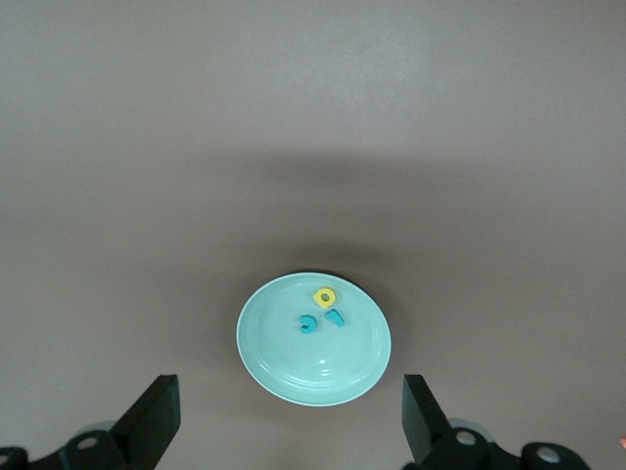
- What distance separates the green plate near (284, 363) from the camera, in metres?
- I'd estimate 0.519 metres.
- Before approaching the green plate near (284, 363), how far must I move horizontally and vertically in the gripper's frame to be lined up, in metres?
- Shift 0.034 metres to the left and 0.139 metres down.
